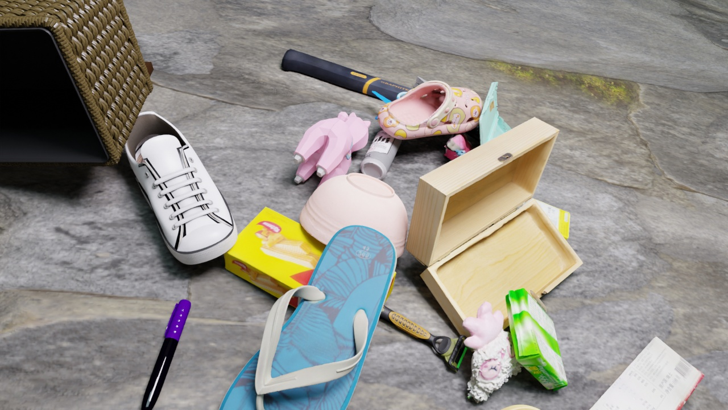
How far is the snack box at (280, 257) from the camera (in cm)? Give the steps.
Edges: (238, 233), (311, 275)
Real size across the view ≈ 10.5 cm
Size in the image = √((311 − 238)² + (275 − 233)²) = 84 px
Focal length ≈ 520 px
Depth = focal length × real size / size in the image = 520 × 10.5 / 84 = 65.0 cm
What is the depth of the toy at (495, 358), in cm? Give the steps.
Edges: (481, 304), (487, 399)
Real size across the view ≈ 11.5 cm
Size in the image = √((487 − 481)² + (399 − 304)²) = 95 px
Depth = focal length × real size / size in the image = 520 × 11.5 / 95 = 62.9 cm
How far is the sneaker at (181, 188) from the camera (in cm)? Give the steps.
Edges: (144, 111), (212, 260)
Real size across the view ≈ 20.6 cm
Size in the image = √((212 − 144)² + (260 − 111)²) = 164 px
Depth = focal length × real size / size in the image = 520 × 20.6 / 164 = 65.3 cm
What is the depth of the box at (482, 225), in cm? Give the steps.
Edges: (410, 223), (553, 146)
Real size across the view ≈ 22.5 cm
Size in the image = √((553 − 410)² + (223 − 146)²) = 162 px
Depth = focal length × real size / size in the image = 520 × 22.5 / 162 = 72.2 cm
